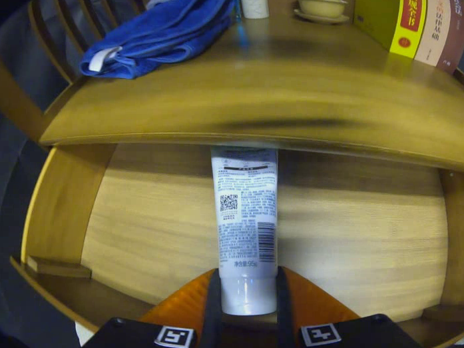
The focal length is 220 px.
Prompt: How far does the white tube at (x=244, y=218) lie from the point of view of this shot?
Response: 13.5 centimetres

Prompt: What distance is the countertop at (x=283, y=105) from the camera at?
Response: 14.4 centimetres

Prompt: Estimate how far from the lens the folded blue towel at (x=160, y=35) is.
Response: 15.3 centimetres

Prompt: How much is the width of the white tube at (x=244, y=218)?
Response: 3.7 centimetres

